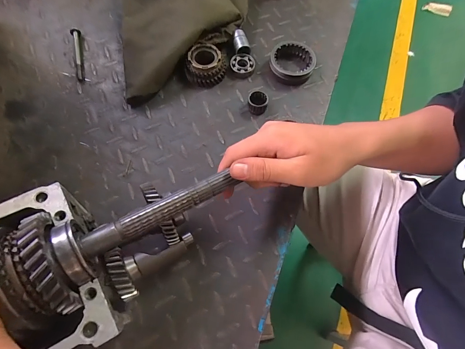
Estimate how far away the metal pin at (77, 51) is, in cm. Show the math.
Opposite edges: (74, 28), (82, 81)
Physical size ≈ 8.6 cm
Size in the image = √((82 − 74)² + (81 − 28)²) = 54 px
Focal length ≈ 260 px
Distance from the camera = focal length × physical size ÷ size in the image = 260 × 8.6 ÷ 54 = 41.4 cm
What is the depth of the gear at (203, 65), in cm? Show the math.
Opposite edges: (205, 42), (205, 87)
Physical size ≈ 7.0 cm
Size in the image = 87 − 42 = 45 px
Distance from the camera = focal length × physical size ÷ size in the image = 260 × 7.0 ÷ 45 = 40.4 cm
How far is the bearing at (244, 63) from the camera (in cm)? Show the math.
Opposite edges: (229, 63), (255, 63)
Physical size ≈ 4.1 cm
Size in the image = 255 − 229 = 26 px
Distance from the camera = focal length × physical size ÷ size in the image = 260 × 4.1 ÷ 26 = 41.0 cm
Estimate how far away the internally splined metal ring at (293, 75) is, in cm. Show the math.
Opposite edges: (269, 63), (316, 63)
Physical size ≈ 7.5 cm
Size in the image = 316 − 269 = 47 px
Distance from the camera = focal length × physical size ÷ size in the image = 260 × 7.5 ÷ 47 = 41.5 cm
